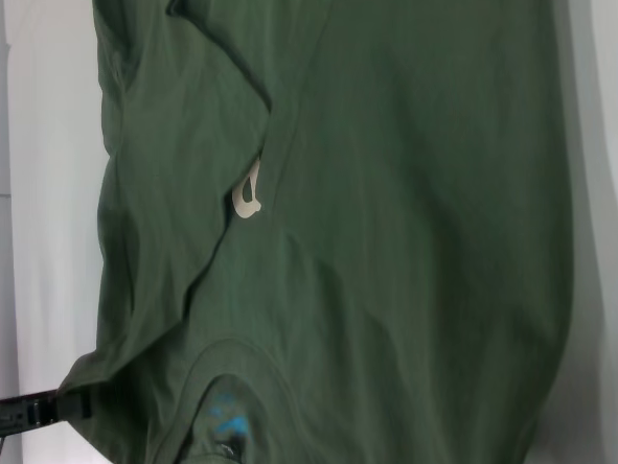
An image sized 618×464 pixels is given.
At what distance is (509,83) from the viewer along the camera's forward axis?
0.207 m

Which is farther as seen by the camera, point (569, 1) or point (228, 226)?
point (228, 226)

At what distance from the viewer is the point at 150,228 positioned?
0.448m

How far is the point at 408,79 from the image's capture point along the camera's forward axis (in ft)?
0.795

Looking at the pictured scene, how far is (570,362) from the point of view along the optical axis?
196 mm

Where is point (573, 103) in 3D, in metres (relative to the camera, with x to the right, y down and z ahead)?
(0.081, -0.039, 0.194)

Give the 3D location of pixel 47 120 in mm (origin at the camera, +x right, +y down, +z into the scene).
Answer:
(-301, -128, 742)

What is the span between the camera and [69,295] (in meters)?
0.674

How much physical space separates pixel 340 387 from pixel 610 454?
0.116m

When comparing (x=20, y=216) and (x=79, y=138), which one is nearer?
(x=79, y=138)

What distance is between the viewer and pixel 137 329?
0.445m

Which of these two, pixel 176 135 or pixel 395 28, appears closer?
pixel 395 28

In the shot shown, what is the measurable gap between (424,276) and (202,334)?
200mm

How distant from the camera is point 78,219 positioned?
2.100ft

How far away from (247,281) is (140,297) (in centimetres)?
13.7

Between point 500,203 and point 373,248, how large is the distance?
0.062m

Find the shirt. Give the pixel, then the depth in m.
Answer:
(397,185), 0.245 m

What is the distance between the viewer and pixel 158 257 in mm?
439
